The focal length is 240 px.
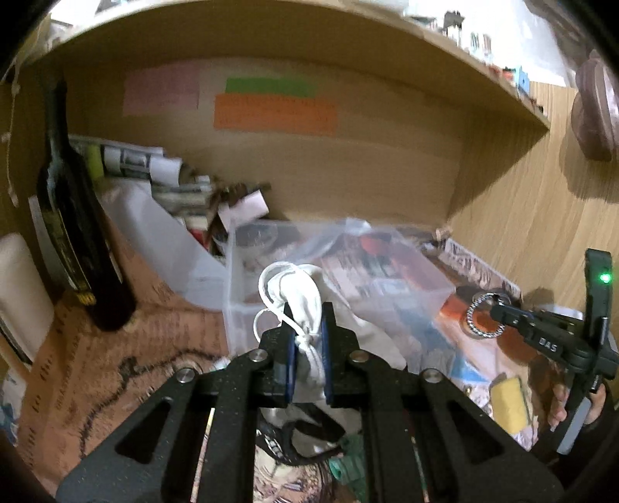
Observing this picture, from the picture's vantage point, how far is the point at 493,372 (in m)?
0.19

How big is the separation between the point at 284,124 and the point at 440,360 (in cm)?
41.0

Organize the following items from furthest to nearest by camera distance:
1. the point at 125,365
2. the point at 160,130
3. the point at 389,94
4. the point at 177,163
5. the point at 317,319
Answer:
the point at 389,94 > the point at 160,130 > the point at 177,163 > the point at 125,365 > the point at 317,319

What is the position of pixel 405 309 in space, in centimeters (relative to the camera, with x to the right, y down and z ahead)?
(10.3, 6.5, 23.5)

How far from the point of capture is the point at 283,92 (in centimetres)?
32.2

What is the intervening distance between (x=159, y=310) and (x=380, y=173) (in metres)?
0.43

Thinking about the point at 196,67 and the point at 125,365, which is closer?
the point at 125,365

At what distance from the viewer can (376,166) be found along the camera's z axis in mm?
423

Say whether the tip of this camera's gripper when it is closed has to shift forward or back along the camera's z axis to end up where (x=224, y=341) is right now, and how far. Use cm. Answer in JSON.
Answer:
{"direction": "forward", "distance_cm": 10.1}

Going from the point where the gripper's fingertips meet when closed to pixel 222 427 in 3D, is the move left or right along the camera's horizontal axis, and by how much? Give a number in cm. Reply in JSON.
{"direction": "left", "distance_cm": 2.1}

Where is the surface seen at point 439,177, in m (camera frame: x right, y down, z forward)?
(0.291, -0.162, 0.456)

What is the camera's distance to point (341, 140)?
15.17 inches

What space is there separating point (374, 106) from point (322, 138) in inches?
4.62

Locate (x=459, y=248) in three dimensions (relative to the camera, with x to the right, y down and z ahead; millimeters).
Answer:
(348, -1, 473)

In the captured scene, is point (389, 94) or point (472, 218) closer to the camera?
point (389, 94)

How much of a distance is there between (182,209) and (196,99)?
192mm

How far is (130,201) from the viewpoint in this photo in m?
0.22

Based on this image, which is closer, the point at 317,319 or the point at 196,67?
the point at 317,319

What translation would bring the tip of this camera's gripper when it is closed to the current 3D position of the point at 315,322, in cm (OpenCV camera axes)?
(0.3, -0.1, -2.4)

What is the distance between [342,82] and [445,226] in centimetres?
40.3

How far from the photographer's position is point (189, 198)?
270mm

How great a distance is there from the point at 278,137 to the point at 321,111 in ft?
0.28

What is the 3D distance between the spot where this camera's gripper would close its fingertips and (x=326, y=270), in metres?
0.24

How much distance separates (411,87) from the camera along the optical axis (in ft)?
1.11

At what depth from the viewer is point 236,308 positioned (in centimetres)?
17.3

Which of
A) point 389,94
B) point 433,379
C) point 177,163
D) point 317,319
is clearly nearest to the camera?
point 433,379

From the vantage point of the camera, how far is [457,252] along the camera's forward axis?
47.7cm
